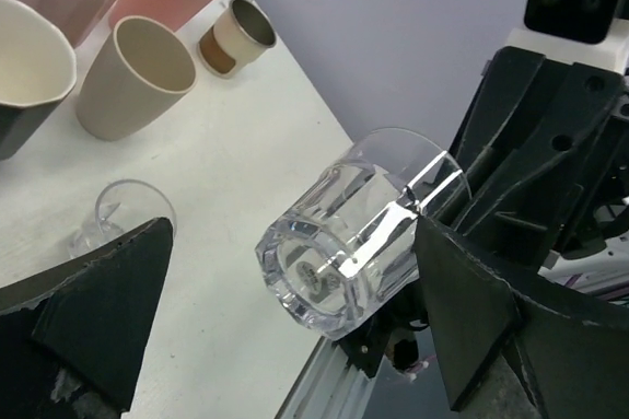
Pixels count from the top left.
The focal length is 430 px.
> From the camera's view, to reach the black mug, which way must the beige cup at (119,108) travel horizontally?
Left
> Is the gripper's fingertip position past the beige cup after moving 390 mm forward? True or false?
True
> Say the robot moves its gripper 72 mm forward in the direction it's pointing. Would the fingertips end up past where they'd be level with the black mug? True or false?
False
